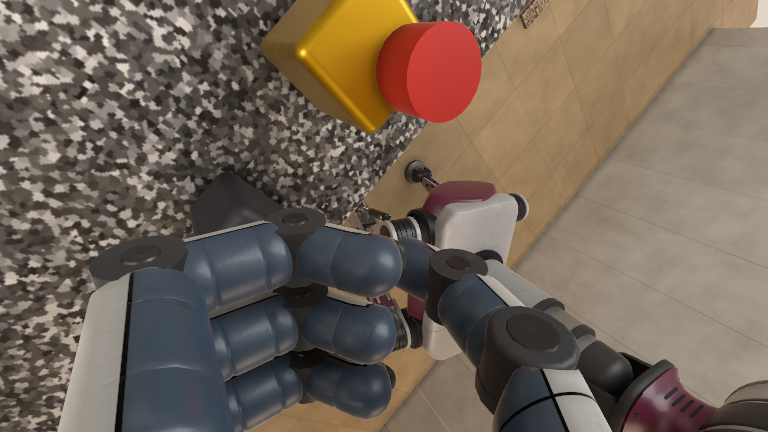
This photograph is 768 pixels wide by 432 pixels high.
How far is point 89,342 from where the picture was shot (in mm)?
53

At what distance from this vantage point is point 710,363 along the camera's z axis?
55.06 inches

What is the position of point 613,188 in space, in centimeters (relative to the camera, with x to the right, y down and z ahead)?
(131.6, -15.8, 199.1)

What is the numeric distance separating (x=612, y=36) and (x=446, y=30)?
205.6 cm

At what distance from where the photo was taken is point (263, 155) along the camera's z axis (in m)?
0.24

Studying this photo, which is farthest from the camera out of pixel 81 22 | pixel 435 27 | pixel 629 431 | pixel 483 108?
pixel 483 108

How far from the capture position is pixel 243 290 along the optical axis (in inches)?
3.15

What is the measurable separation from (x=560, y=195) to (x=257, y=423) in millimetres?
2227

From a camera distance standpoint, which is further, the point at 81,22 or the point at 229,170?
the point at 229,170

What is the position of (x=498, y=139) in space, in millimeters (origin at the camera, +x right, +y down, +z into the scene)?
(525, -350, 1591)

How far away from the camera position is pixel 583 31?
1.59 meters

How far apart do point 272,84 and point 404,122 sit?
0.11 metres

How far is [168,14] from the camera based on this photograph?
187mm

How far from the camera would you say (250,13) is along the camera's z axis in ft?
0.67

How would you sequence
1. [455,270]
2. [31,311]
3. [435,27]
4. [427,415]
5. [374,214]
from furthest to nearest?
[427,415] → [374,214] → [31,311] → [435,27] → [455,270]

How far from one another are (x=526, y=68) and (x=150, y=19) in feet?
5.26

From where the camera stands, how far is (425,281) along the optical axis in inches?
4.55

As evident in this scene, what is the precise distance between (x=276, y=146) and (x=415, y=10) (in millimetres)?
142

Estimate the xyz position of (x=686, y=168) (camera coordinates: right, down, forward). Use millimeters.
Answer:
(1584, -249, 1819)

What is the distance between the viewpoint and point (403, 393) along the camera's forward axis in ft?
6.73

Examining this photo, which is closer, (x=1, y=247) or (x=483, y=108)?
(x=1, y=247)

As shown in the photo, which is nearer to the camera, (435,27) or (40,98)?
(435,27)

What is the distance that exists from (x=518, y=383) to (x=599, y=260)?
6.878 ft
